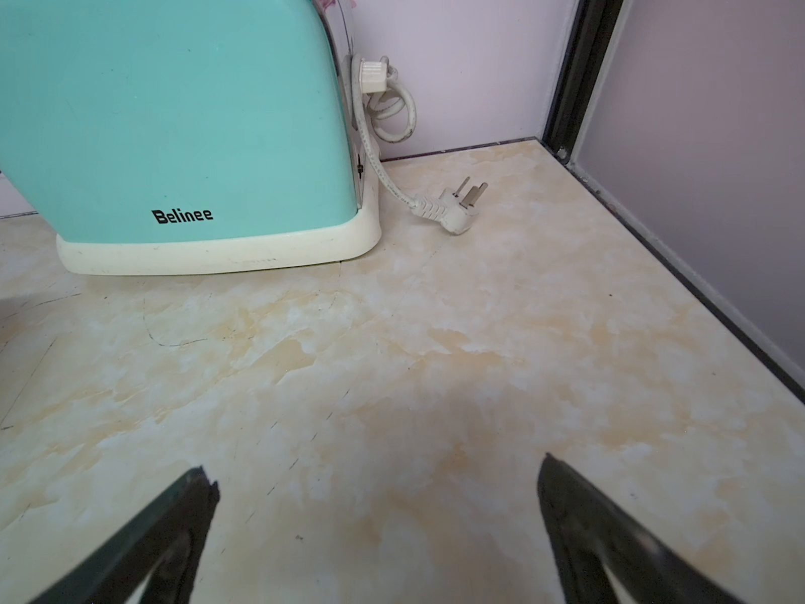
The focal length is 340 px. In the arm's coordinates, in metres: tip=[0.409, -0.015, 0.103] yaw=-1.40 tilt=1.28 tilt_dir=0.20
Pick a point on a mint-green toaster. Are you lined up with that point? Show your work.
Mint-green toaster: pixel (154, 130)
Where the gripper would land if lowered straight down: (394, 562)
Error right in the picture: about -0.143 m
Error up in the picture: about 0.189 m
Picture right, in the arm's axes = (cos(yaw), sin(yaw)) = (cos(-1.40), sin(-1.40)) = (0.170, -0.985)
Picture up, in the arm's axes = (-sin(yaw), cos(yaw)) = (0.985, 0.170)
Move = error right * picture right + error up * picture up = -0.143 * (0.170, -0.985) + 0.189 * (0.985, 0.170) = (0.162, 0.173) m
New position = tip + move = (0.409, -0.015) + (0.162, 0.173) = (0.571, 0.158) m
Length of the move = sqrt(0.162^2 + 0.173^2) = 0.237 m
Lined up (within 0.02 m)? 0.237 >= 0.02, so no
